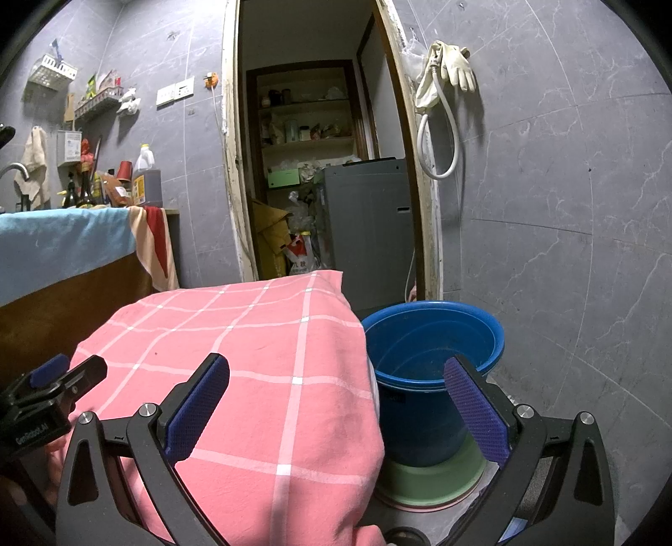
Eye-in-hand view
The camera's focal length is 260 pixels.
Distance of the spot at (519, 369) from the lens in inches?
24.8
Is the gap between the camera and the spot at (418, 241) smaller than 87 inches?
Yes.
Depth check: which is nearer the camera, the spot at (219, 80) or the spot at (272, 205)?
spot at (219, 80)
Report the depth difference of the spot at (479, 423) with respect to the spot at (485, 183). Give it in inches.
-24.9
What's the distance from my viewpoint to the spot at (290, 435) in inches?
6.8
